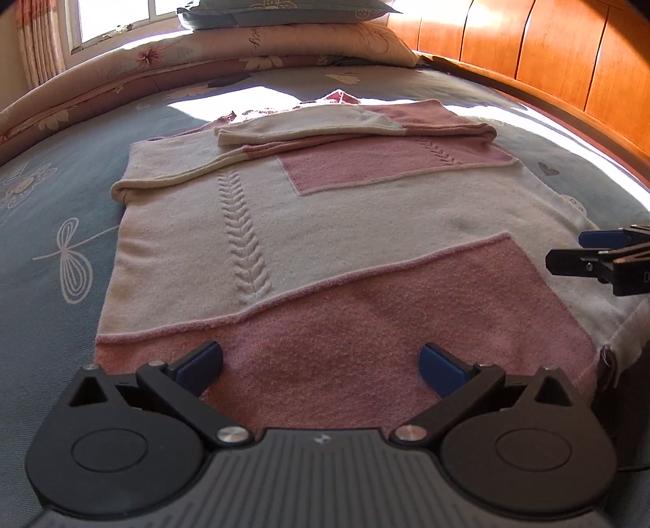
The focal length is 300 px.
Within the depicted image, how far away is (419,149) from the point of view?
1.016ft

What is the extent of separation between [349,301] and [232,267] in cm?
7.8

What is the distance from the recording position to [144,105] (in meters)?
0.589

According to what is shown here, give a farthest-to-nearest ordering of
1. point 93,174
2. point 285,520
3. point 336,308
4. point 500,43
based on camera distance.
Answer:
point 500,43 > point 93,174 > point 336,308 > point 285,520

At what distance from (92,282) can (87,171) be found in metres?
0.270

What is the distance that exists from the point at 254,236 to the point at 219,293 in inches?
2.08

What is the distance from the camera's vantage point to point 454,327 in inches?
6.26

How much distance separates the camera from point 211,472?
0.146 ft

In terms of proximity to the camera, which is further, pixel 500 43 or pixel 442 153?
pixel 500 43

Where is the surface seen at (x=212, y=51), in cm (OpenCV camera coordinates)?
(-33.1, -67.4, 68.8)

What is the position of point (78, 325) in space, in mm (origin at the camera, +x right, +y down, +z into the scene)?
(-166, 35, 155)

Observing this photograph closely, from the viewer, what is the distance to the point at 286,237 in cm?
20.5

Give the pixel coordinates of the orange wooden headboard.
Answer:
(569, 61)

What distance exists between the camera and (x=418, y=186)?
0.257m

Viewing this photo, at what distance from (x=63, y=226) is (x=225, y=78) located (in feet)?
2.308

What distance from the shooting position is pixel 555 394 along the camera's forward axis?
0.068m

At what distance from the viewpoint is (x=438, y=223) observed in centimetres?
22.1

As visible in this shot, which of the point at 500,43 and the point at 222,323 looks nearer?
the point at 222,323

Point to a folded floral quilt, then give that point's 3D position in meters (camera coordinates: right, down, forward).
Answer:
(202, 61), at (-0.364, -0.654, 0.707)
